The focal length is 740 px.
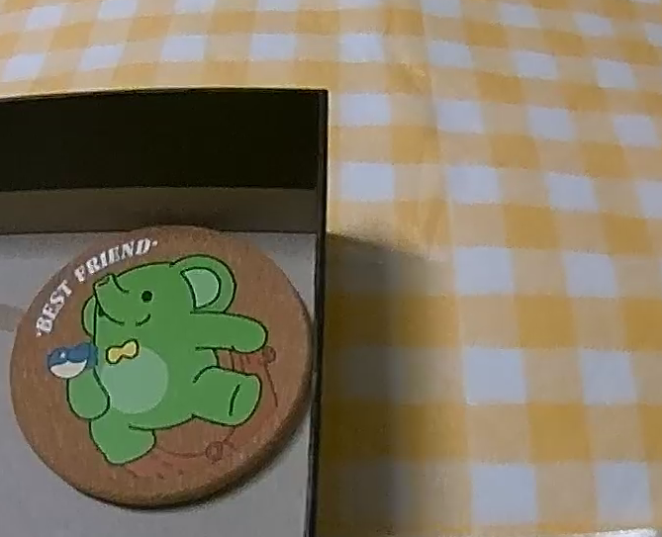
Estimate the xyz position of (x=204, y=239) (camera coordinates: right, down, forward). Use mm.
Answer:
(-43, -10, 248)

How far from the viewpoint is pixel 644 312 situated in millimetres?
247

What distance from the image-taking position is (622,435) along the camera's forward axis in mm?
221

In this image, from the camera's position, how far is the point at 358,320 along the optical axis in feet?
0.80

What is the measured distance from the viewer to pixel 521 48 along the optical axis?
1.075 feet

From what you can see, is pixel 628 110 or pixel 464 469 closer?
pixel 464 469

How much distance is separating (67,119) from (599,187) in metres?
0.20

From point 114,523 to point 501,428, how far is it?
0.12 metres

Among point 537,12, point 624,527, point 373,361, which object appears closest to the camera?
point 624,527

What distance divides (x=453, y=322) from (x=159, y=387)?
98 mm

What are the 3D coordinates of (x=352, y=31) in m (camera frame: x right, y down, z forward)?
(0.010, -0.110, 0.327)

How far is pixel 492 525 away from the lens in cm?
20.5

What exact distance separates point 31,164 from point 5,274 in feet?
0.15

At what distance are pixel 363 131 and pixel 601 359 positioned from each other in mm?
127

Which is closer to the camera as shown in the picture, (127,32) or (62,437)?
(62,437)

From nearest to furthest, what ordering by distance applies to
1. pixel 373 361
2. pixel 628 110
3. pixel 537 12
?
pixel 373 361 < pixel 628 110 < pixel 537 12

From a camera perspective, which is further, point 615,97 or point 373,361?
point 615,97

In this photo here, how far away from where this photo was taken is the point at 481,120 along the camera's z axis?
0.30 metres

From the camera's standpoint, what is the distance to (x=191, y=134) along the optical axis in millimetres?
222

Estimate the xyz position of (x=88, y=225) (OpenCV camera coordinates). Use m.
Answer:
(-0.087, -0.017, 0.255)

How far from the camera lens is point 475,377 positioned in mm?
232

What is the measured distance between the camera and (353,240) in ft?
0.86

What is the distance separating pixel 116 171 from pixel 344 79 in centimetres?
11.7
